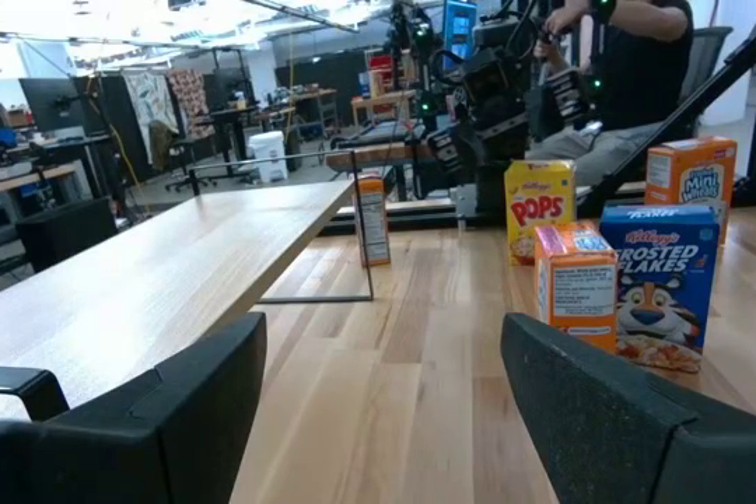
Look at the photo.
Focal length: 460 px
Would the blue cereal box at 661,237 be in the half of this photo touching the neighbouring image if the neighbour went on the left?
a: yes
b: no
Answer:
b
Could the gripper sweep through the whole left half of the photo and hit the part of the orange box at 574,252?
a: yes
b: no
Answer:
b
